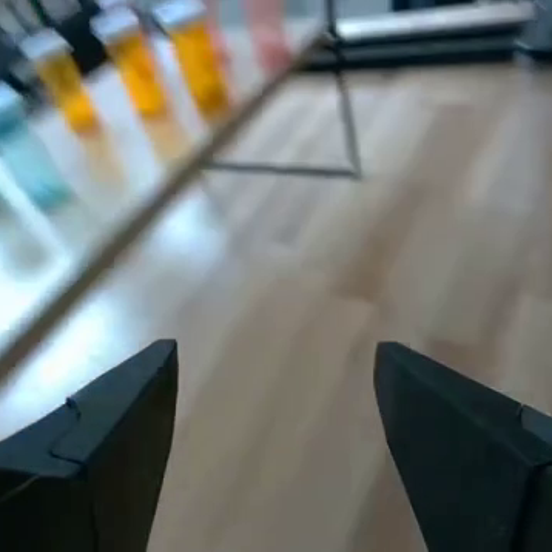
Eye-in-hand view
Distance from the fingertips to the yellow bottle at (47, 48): 31 cm.
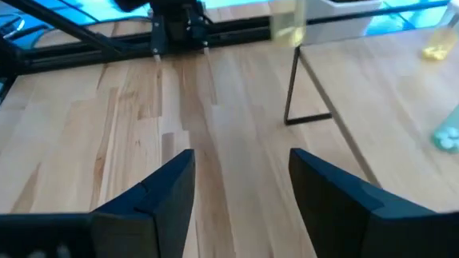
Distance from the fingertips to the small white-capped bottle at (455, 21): 28 cm.
